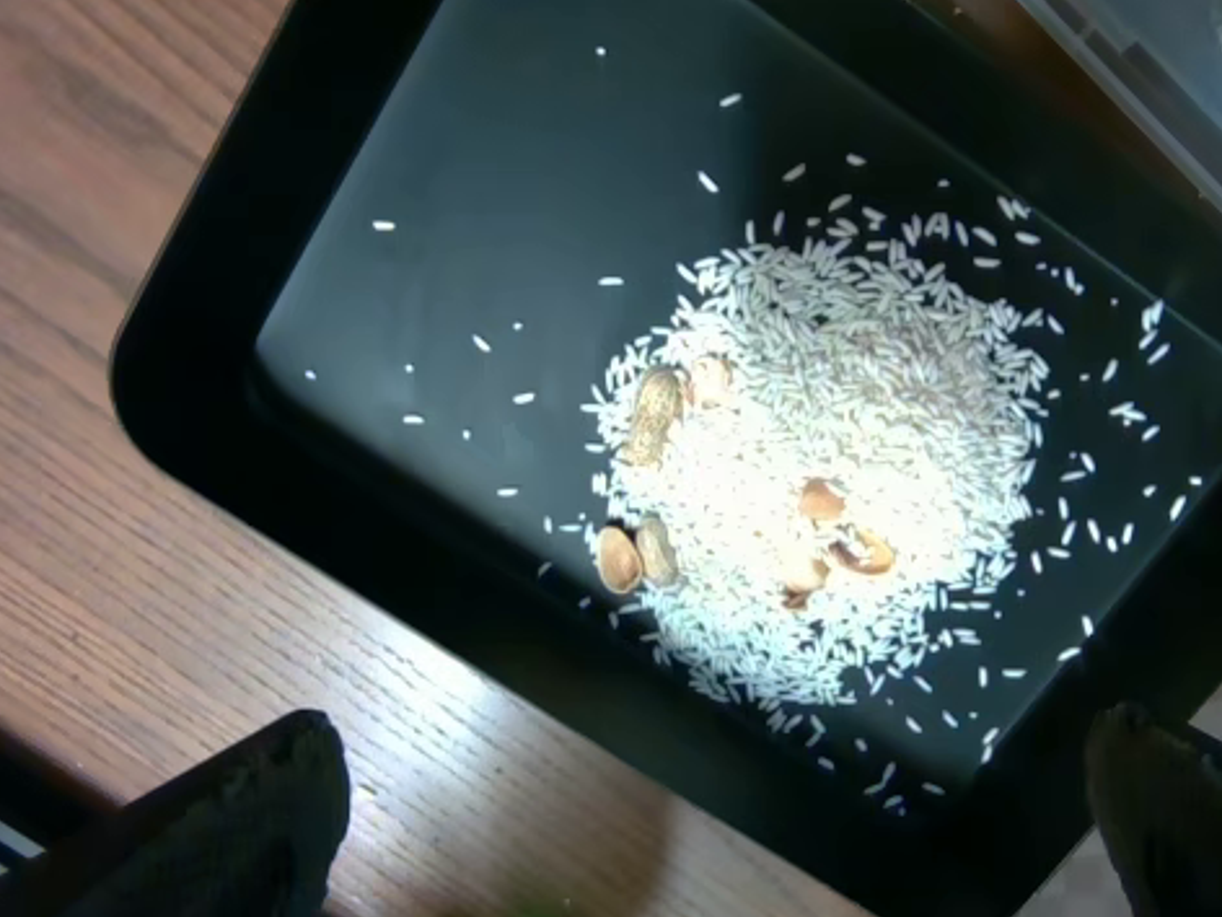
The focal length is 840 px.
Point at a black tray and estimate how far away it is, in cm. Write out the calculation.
Position in the image: (539, 143)
Edge pixels: (550, 709), (964, 52)
Apparent span = √((964 - 550)² + (709 - 52)²) = 777 px
Actual span ≈ 18.8 cm
Distance = focal length × actual span / apparent span = 840 × 18.8 / 777 = 20.3 cm
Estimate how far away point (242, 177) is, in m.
0.20
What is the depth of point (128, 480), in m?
0.25
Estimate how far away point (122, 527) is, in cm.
25.4
